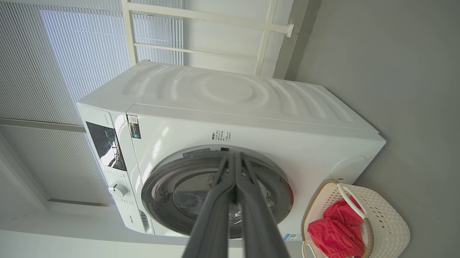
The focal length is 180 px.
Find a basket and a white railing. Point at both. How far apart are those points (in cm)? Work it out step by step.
Basket: at (385, 232), depth ≈ 34.6 cm
White railing: at (266, 25), depth ≈ 102.2 cm
Difference across the image ≈ 82.5 cm
Depth difference = 102.2 - 34.6 = 67.6 cm
Total distance = √(difference across the image² + depth difference²) = √(82.5² + 67.6²) = 106.7 cm
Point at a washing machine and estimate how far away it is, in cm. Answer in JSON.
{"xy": [173, 115], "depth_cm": 42.8}
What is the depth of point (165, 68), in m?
0.689
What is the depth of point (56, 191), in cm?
200.2
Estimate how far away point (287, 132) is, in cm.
43.1
